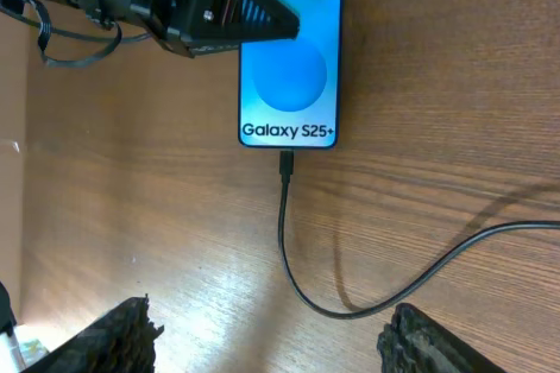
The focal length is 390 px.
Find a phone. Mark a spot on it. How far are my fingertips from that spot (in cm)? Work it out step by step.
Where the fingertips would meet: pixel (271, 320), depth: about 9.5 cm
Phone: pixel (288, 67), depth: about 28.5 cm
Ahead = object depth - fingertip depth = 28.5 - 9.5 = 19.0 cm
Right of the fingertips: about 1.2 cm
Down from the fingertips: about -11.7 cm
Distance = sqrt(ahead^2 + right^2 + down^2) = sqrt(19.0^2 + 1.2^2 + (-11.7)^2) = 22.3 cm
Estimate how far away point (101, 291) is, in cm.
58.0
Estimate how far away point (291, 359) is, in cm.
33.8
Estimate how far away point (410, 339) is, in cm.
8.2
